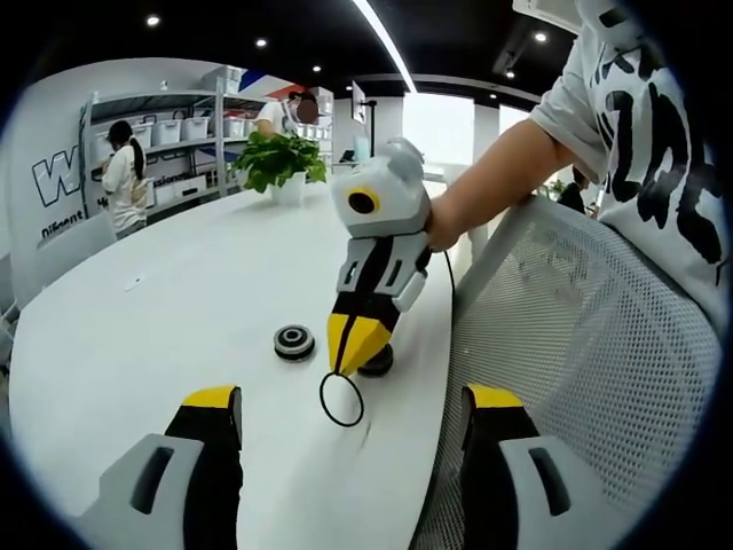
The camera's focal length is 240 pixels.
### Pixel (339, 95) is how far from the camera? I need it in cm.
about 451.4 centimeters

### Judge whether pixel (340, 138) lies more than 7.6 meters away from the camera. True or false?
false

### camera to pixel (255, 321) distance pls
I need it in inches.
about 11.4 inches

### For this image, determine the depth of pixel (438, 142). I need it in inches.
about 177.4 inches

